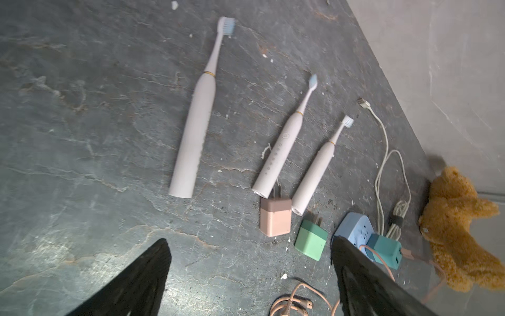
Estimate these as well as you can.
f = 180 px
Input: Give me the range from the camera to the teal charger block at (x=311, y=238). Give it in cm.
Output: Approx. 27 centimetres
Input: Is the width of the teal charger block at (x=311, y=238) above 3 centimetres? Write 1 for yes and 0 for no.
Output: 1
